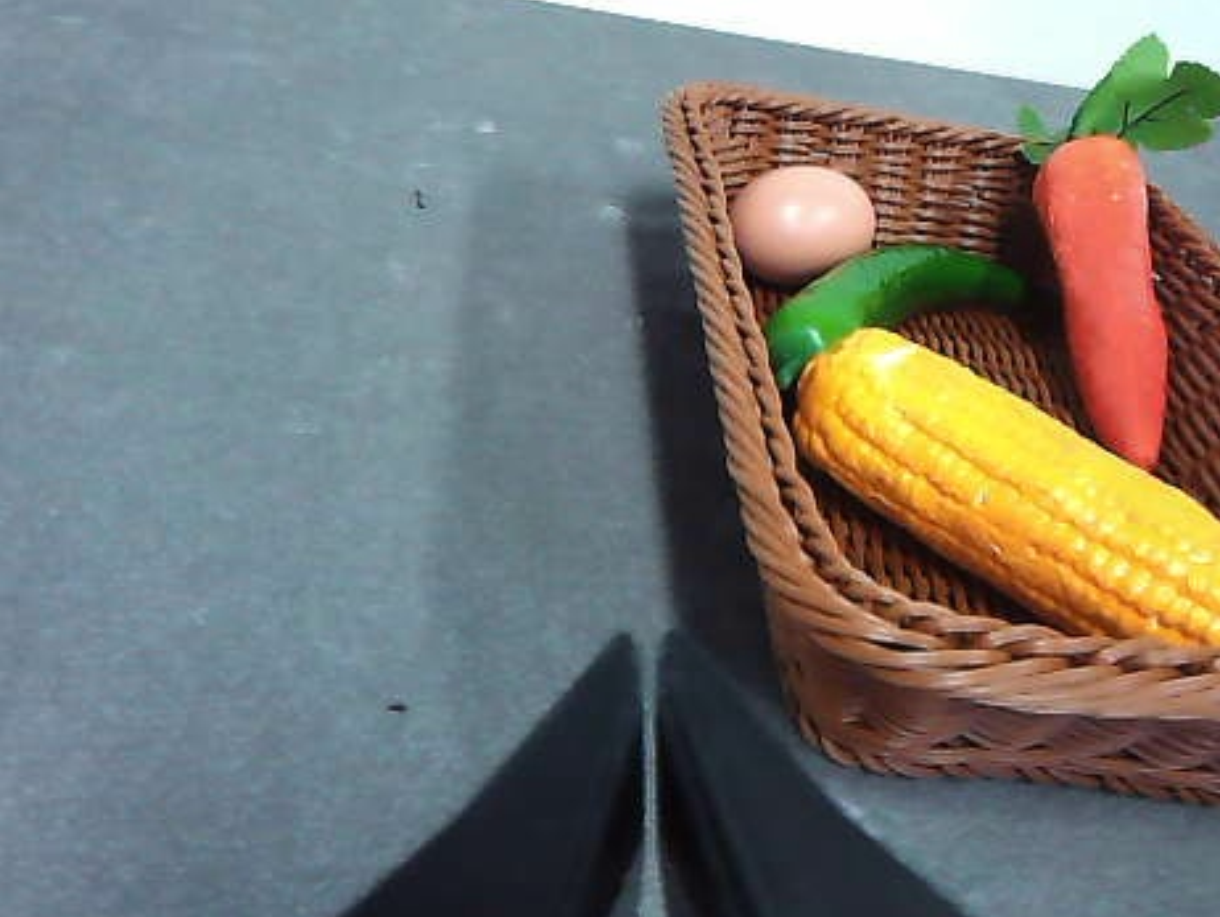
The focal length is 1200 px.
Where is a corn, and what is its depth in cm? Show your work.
Location: (1097, 545)
Endpoints: (1015, 595), (1099, 448)
Span in the image = √((1099 − 1015)² + (595 − 448)²) = 169 px
Actual span ≈ 4.3 cm
Distance = focal length × actual span / span in the image = 1200 × 4.3 / 169 = 30.5 cm
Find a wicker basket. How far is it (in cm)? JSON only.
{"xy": [915, 672], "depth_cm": 21.9}
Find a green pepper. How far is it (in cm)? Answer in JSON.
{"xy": [899, 281], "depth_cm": 40.9}
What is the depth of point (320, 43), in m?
0.588
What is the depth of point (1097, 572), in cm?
28.2
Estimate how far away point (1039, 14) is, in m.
0.776
